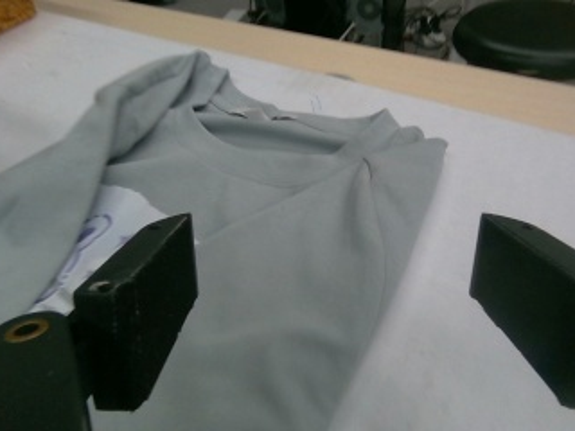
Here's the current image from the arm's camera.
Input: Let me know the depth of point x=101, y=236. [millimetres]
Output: 233 millimetres
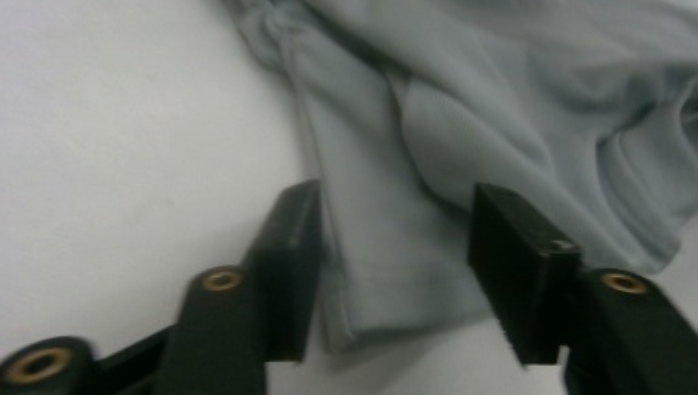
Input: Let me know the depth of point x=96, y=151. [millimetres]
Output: 116 millimetres
